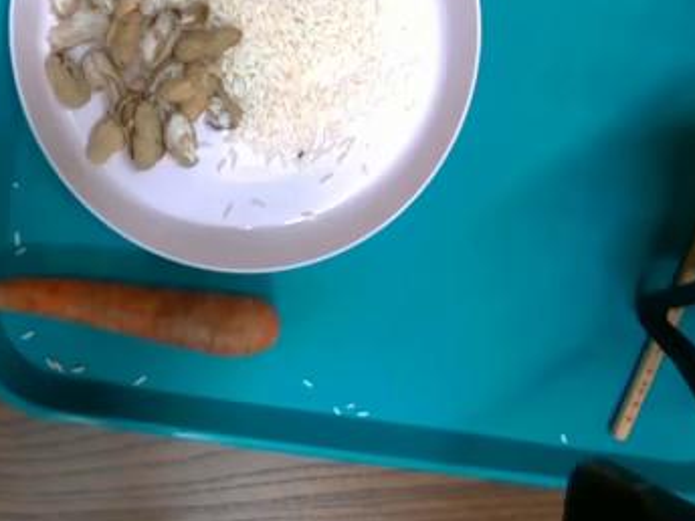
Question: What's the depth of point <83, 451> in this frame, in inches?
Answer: Approximately 11.8 in.

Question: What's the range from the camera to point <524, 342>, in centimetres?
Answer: The depth is 33.7 cm.

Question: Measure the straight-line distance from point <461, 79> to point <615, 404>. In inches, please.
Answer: Somewhere around 7.5 in.

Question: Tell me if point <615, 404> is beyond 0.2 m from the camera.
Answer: Yes.

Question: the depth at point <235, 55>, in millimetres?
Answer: Roughly 258 mm from the viewpoint.

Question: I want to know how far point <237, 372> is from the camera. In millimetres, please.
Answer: Estimated at 305 mm.

